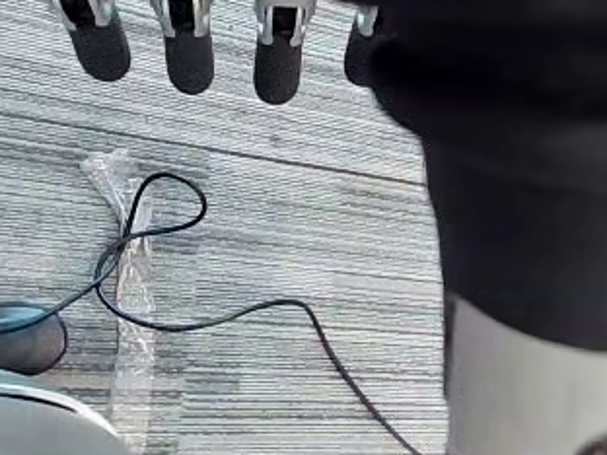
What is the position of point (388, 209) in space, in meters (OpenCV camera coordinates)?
(0.100, -0.023, 0.715)

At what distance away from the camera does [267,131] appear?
0.653 metres

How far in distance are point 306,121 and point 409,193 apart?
15.8 centimetres

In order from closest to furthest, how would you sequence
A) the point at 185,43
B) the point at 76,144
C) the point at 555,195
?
the point at 555,195 < the point at 185,43 < the point at 76,144

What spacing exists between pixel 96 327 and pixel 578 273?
58.4cm

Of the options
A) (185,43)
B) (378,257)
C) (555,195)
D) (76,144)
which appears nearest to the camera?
(555,195)

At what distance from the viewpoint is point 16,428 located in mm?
168

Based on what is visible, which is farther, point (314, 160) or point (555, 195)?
point (314, 160)

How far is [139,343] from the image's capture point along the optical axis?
59.7 cm

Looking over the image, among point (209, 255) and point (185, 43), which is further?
point (209, 255)

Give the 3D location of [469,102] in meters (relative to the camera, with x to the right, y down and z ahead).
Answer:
(0.014, -0.011, 0.050)

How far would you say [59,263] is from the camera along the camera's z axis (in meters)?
0.571

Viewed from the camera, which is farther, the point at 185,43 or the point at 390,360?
the point at 390,360

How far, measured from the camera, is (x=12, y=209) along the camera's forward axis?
554 millimetres

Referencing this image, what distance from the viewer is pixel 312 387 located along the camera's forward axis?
2.219 ft

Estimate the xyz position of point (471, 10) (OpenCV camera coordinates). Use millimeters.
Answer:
(13, -17, 45)

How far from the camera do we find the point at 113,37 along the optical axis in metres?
0.151

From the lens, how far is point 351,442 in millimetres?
697

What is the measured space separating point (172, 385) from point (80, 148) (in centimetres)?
26.0

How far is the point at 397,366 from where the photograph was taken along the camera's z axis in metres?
0.722

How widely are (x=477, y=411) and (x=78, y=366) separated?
57.2cm

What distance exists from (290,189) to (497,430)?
1.959ft

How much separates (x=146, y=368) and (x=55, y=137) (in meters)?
0.251
